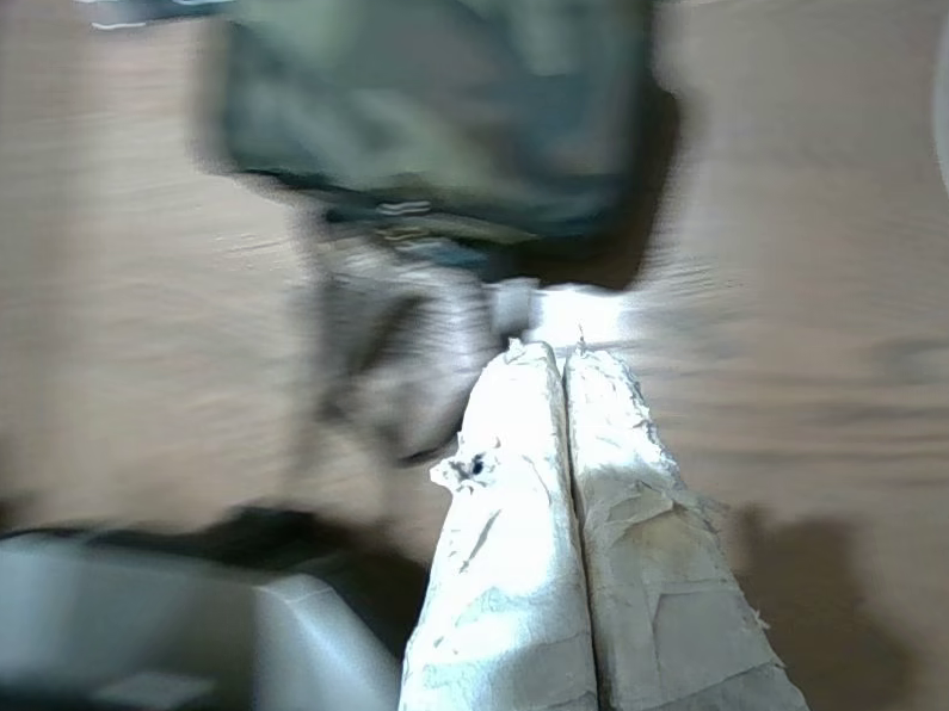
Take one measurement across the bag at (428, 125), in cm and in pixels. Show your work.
True size ≈ 30.3 cm
Edges: (219, 125), (640, 125)
Size in pixels = 640 − 219 = 421 px
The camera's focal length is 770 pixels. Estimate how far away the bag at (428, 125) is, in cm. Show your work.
Depth = focal length × true size / size in pixels = 770 × 30.3 / 421 = 55.4 cm
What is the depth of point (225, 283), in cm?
76.1
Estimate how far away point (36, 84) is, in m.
0.792
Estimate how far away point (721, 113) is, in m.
0.673
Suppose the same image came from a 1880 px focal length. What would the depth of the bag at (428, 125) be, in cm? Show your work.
Depth = focal length × true size / size in pixels = 1880 × 30.3 / 421 = 135.3 cm
